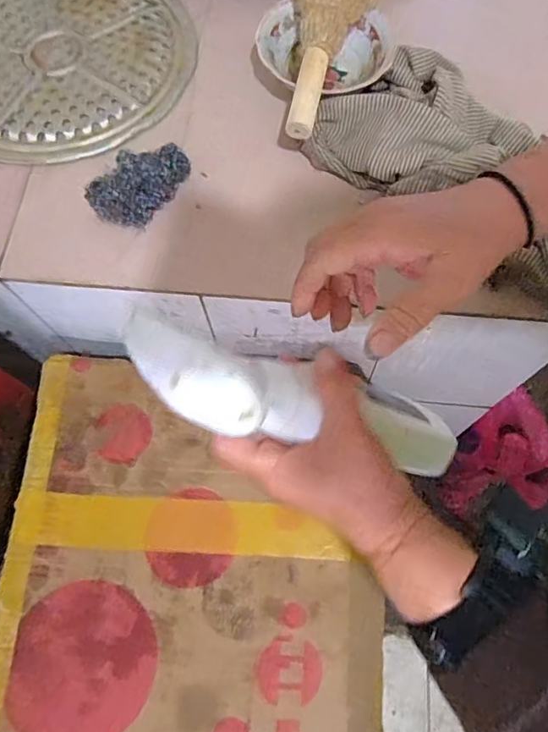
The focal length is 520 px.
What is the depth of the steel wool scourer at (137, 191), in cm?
51.9
